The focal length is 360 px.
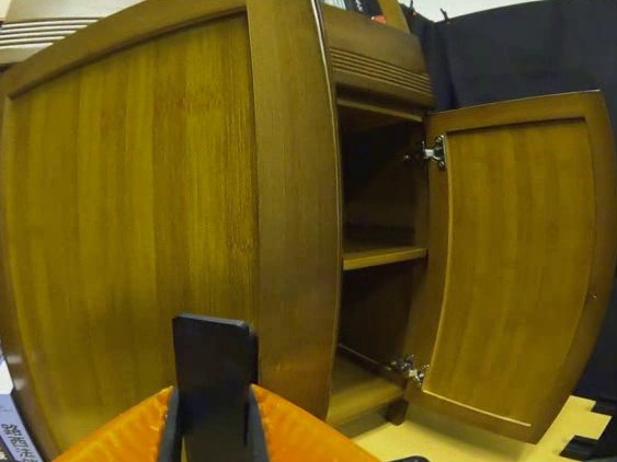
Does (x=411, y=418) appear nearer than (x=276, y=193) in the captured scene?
No

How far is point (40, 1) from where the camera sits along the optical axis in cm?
18.5

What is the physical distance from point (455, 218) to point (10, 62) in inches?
21.45

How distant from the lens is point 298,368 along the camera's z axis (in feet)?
0.435

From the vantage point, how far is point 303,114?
12.6 cm

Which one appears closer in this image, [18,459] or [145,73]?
[145,73]

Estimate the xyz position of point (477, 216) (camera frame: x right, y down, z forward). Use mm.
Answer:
(230, -21, 432)

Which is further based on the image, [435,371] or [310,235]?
[435,371]

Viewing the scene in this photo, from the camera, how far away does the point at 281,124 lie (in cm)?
12.9

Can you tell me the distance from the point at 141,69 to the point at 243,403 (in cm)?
17.9

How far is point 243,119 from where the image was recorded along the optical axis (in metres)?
0.136

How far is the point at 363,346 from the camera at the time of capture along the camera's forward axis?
25.71 inches

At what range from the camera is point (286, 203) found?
13.2cm

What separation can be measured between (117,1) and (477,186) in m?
0.478

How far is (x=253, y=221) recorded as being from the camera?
139 millimetres

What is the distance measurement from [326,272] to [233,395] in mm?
63

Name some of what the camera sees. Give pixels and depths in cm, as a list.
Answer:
- dark upright handle [214,377]: 11.7 cm

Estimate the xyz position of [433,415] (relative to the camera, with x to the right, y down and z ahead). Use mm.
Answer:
(275, 397, 571)
